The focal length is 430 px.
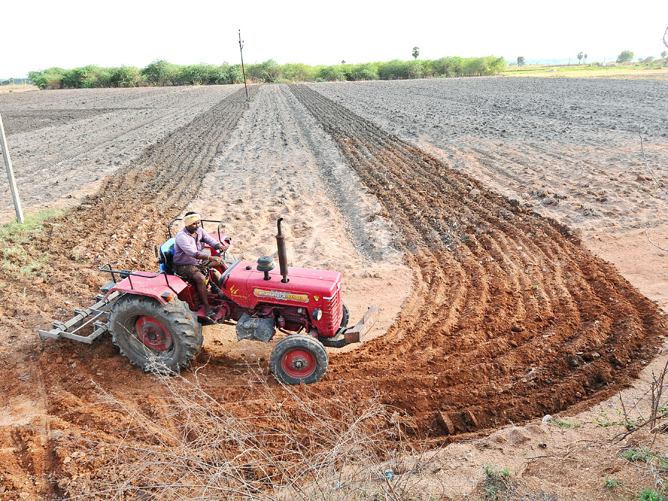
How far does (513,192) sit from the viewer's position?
1019cm

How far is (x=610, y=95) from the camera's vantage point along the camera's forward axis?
83.5ft

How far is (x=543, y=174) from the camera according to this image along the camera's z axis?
1096 cm

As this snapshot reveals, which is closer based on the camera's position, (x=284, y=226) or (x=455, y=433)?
(x=455, y=433)

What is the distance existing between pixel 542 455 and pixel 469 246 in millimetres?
4802

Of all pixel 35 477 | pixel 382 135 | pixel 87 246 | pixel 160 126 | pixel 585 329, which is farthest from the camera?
pixel 160 126

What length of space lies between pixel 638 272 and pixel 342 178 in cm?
732

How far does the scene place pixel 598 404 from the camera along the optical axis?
4211mm

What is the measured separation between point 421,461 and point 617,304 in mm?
4080

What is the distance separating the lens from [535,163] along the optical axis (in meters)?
11.9

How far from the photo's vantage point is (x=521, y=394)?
4504 mm

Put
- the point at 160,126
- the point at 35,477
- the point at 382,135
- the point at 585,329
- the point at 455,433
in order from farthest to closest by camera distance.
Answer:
the point at 160,126
the point at 382,135
the point at 585,329
the point at 455,433
the point at 35,477

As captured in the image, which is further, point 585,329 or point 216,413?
point 585,329

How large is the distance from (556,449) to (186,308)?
3.91 meters

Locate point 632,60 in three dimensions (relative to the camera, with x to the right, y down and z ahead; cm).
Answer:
(5546, -3520, 7950)

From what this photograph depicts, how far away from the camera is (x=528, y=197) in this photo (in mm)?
9812

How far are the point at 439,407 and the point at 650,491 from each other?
6.04 ft

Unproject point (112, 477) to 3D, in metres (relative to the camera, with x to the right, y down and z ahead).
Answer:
(-1.82, 1.87, 3.52)

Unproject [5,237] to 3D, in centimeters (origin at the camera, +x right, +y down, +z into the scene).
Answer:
(-639, -25, 832)

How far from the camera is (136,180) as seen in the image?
12.3 metres

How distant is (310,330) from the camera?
4930 mm

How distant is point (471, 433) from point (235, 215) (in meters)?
6.92

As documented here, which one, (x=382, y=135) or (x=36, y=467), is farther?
(x=382, y=135)
